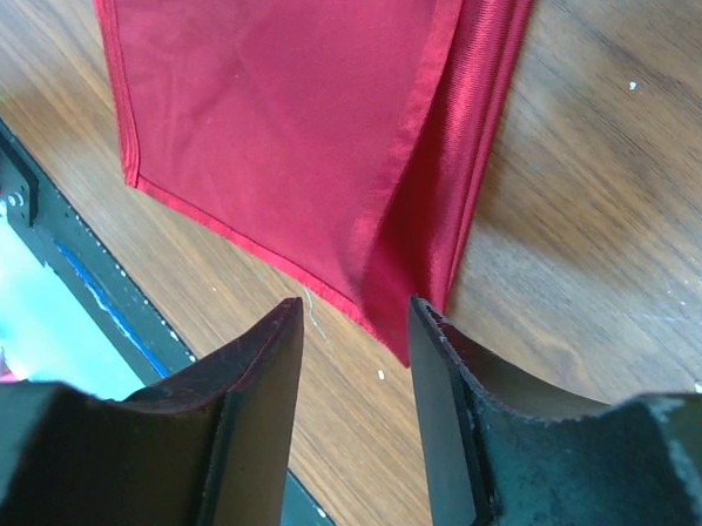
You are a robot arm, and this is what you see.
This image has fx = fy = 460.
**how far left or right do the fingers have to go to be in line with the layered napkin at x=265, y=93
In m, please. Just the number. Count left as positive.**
+0.041

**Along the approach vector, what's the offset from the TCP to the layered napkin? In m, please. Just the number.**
0.110

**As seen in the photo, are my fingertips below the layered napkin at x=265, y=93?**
yes

